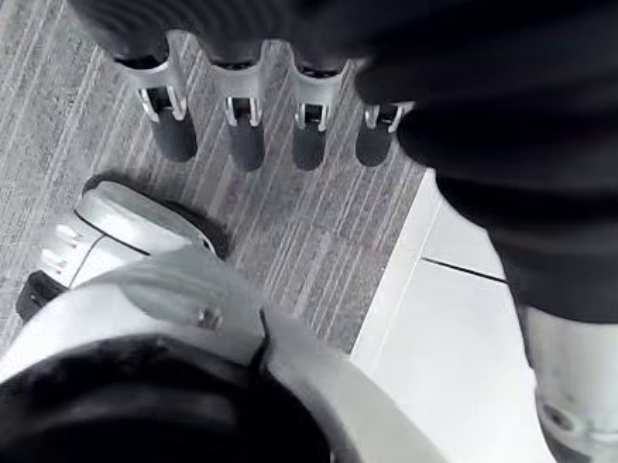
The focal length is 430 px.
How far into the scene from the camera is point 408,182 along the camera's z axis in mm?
613

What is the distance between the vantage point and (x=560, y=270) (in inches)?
2.70

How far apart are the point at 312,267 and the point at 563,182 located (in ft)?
1.819

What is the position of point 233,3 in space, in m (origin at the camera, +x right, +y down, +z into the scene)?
(-0.014, -0.042, 0.078)

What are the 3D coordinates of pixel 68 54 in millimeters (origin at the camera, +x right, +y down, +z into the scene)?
(-284, -211, 529)

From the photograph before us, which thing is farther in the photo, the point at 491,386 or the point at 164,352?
the point at 491,386

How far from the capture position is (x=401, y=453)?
0.319ft

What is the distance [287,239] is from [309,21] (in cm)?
53.0

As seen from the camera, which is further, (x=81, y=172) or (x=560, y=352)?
(x=81, y=172)

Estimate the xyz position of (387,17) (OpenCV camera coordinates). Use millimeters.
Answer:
(11, -31, 59)

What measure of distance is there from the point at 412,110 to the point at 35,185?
22.92 inches

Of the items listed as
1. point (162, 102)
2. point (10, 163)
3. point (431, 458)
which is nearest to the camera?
point (431, 458)

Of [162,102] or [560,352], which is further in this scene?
[162,102]

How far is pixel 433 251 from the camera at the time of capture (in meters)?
0.513

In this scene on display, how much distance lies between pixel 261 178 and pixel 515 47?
0.539 meters

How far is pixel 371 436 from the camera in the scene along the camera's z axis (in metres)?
0.097

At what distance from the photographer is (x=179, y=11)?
3.26 inches

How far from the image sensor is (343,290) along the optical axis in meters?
0.620

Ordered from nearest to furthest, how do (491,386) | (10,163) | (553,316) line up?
(553,316) < (491,386) < (10,163)

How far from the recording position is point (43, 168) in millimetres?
543

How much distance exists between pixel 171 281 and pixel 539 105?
0.407 feet

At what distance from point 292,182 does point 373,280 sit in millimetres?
185

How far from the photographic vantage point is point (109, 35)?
0.318ft
